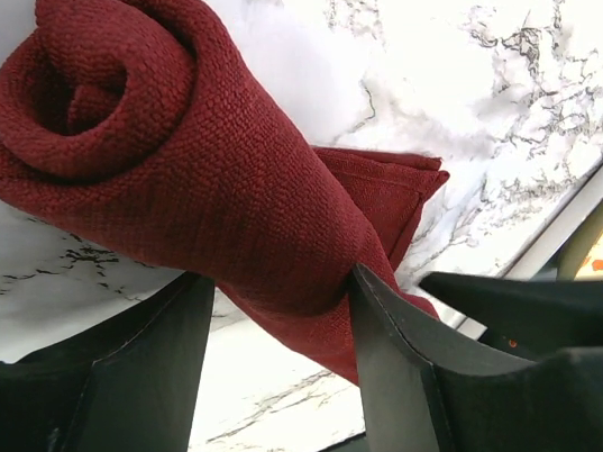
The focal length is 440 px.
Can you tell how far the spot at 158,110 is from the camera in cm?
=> 7.5cm.
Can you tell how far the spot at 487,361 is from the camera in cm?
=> 7.0cm.
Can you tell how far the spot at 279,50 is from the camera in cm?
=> 12.0cm.
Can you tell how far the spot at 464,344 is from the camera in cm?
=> 8.1cm.
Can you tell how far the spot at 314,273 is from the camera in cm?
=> 12.9cm.
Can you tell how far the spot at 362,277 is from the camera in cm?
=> 12.8cm.
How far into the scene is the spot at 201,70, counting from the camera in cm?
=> 8.1cm.
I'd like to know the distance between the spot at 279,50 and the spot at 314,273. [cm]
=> 6.4cm.
